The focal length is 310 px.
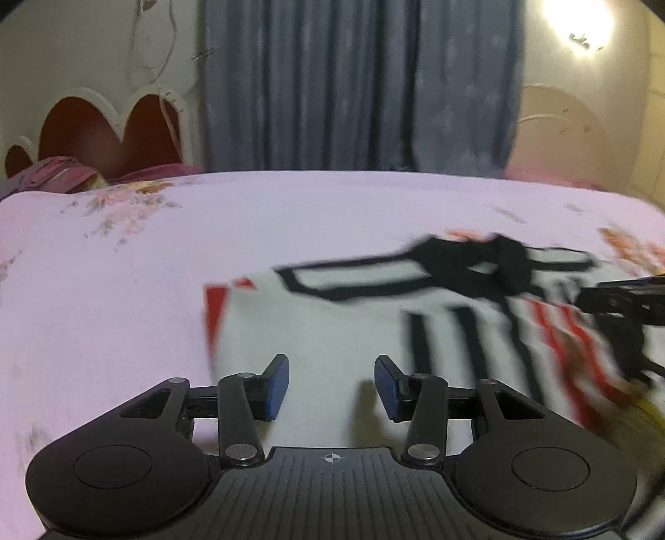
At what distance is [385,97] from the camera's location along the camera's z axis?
1.176 m

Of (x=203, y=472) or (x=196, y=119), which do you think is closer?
(x=203, y=472)

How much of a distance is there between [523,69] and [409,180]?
1419 mm

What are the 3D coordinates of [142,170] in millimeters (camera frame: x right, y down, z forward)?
(-893, -541, 1189)

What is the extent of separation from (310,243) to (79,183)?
3.872ft

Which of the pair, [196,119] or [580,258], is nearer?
[580,258]

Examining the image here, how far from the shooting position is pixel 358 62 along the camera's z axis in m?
1.098

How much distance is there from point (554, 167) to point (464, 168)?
28.14 inches

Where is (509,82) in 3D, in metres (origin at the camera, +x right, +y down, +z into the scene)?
(0.915, -1.047, 1.136)

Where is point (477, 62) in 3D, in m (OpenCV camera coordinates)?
(0.707, -1.081, 1.083)

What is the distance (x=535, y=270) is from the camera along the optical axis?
268 mm

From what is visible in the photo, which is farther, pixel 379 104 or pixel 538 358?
pixel 379 104

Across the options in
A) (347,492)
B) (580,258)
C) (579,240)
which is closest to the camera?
(347,492)

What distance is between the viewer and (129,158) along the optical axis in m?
1.140

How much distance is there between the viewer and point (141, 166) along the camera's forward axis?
1.177 meters

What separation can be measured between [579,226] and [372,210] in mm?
374

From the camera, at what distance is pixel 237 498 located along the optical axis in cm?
4.7

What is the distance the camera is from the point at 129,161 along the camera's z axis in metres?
1.148

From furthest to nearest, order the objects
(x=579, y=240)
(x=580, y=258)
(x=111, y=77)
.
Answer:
(x=111, y=77) → (x=579, y=240) → (x=580, y=258)

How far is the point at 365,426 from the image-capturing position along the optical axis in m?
0.135

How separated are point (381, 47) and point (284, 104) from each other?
0.510 m

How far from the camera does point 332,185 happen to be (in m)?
0.411

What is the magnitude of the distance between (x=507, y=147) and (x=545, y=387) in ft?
5.347
